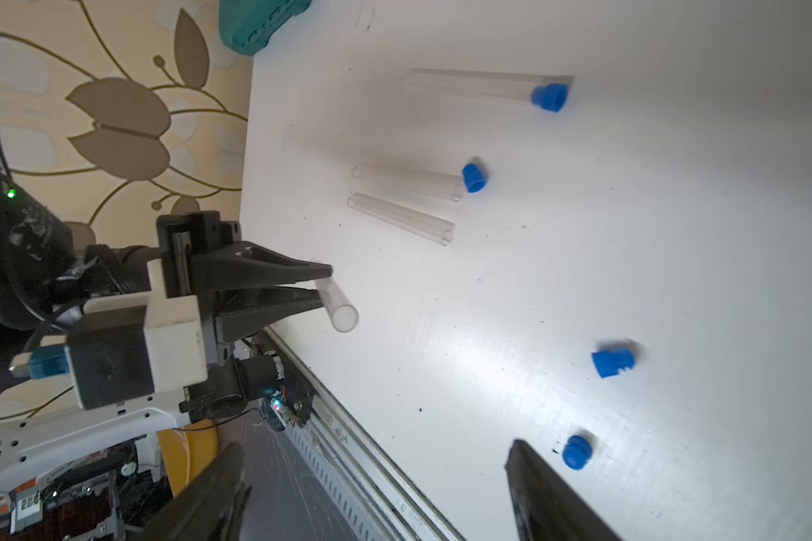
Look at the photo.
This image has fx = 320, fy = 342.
| end effector tip to the test tube at pixel (433, 228) distance | 242 millimeters |
| sideways and up-down gripper shift to the blue stopper at pixel (548, 96) | 123 millimeters to the right, 94 millimeters up |
| TCP approach distance the blue stopper at pixel (548, 96) | 193 millimeters |
